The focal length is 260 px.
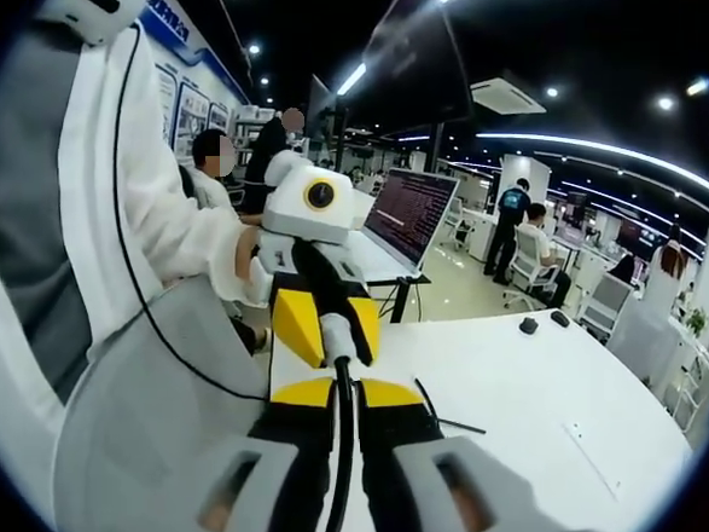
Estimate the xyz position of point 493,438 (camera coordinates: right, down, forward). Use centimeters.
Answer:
(25.5, 31.3, 33.4)

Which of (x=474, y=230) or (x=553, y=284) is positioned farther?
(x=474, y=230)

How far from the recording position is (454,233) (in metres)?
4.333

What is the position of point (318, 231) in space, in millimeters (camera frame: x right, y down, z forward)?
(-32, -30, 222)

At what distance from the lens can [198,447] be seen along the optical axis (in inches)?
7.35

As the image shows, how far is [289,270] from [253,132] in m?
4.663

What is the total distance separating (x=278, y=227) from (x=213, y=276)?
125 millimetres

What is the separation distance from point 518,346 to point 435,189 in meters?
0.515

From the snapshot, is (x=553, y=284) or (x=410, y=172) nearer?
(x=410, y=172)

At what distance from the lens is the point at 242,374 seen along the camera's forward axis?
33.7cm

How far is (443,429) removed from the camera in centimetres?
35.9

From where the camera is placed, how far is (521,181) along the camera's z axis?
2909 mm

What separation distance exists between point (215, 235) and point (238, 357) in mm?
191

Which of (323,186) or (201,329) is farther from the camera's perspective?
(201,329)

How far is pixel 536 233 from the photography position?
2079mm

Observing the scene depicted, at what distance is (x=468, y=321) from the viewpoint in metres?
0.723

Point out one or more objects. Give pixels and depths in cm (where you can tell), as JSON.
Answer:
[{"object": "gland", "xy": [335, 339], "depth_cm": 13.0}, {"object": "black cable", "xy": [344, 439]}]

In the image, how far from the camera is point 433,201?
1.908 feet
